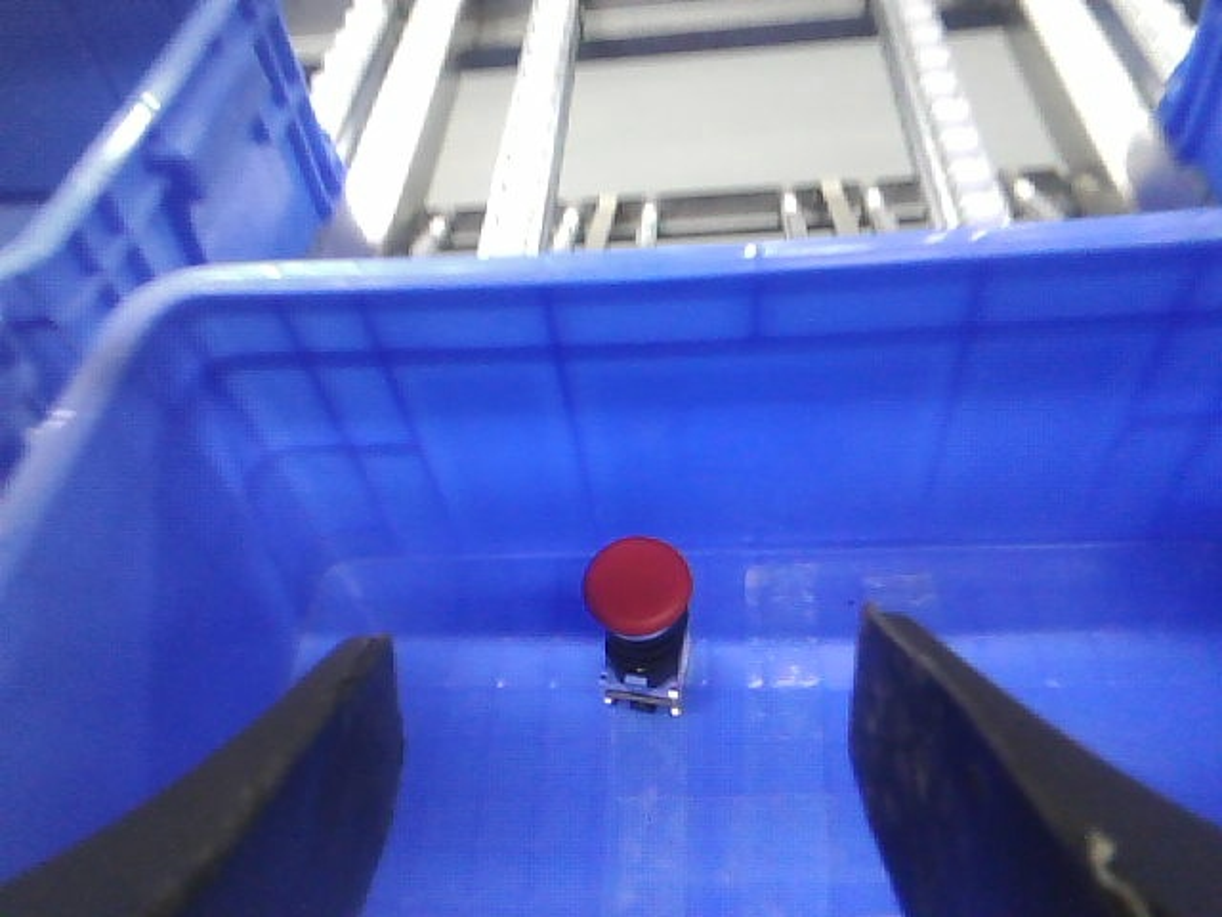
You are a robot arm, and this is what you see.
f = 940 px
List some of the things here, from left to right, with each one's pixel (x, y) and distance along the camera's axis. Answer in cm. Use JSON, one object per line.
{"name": "blue plastic bin", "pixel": [144, 138], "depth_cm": 41.3}
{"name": "red push button", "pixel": [636, 585], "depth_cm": 32.9}
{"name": "blue plastic bin", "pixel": [1009, 444], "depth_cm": 35.6}

